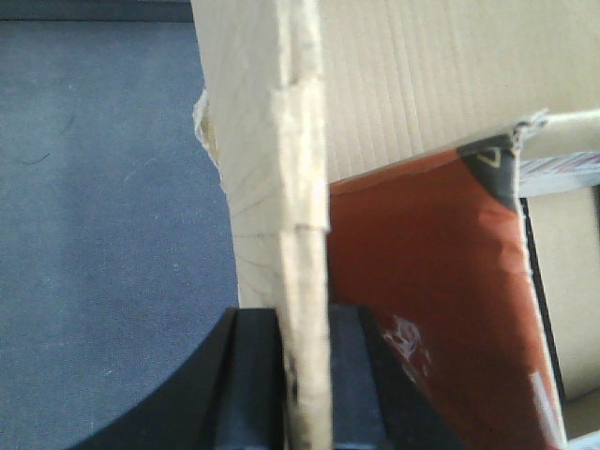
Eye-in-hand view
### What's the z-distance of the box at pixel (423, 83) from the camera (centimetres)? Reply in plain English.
28.9 cm or so.

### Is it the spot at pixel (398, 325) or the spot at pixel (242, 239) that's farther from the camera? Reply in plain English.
The more distant is the spot at pixel (398, 325).

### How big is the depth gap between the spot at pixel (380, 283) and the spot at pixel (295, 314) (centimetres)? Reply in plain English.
Just about 10.6 cm.

